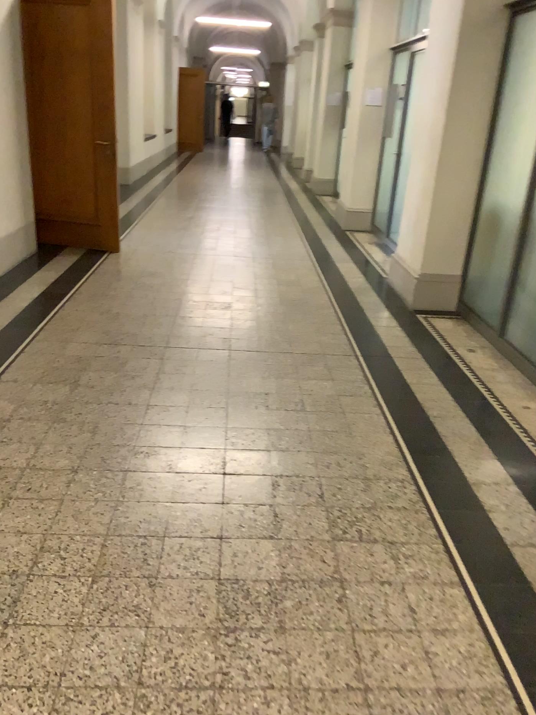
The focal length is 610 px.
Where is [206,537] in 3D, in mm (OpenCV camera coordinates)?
(-218, 639, 2186)

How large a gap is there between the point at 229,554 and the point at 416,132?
13.0 ft

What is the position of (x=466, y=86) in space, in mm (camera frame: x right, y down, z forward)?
(1424, -1943, 4385)

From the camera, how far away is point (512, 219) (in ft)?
13.1

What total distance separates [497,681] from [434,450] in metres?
1.24

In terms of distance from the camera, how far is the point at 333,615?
1879mm

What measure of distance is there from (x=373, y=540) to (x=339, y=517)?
17cm

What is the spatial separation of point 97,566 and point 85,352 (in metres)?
1.85

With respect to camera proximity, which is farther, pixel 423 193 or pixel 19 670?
pixel 423 193

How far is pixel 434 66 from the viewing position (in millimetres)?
4580

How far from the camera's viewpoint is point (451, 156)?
4.54 meters

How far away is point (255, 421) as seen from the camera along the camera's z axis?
2997 millimetres

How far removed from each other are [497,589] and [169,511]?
1181mm

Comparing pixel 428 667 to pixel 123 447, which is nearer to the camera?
pixel 428 667

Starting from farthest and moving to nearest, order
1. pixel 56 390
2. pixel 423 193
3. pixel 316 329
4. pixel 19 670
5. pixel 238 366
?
1. pixel 423 193
2. pixel 316 329
3. pixel 238 366
4. pixel 56 390
5. pixel 19 670

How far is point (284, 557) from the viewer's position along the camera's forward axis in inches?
83.1

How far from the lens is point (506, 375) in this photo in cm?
372

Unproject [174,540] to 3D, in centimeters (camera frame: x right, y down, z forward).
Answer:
(-33, 64, 216)

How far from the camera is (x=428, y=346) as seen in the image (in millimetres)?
4127

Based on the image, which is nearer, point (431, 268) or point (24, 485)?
point (24, 485)

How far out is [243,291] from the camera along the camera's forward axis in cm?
497

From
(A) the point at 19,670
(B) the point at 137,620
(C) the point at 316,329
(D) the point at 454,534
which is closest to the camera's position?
(A) the point at 19,670

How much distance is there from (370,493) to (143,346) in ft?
6.10
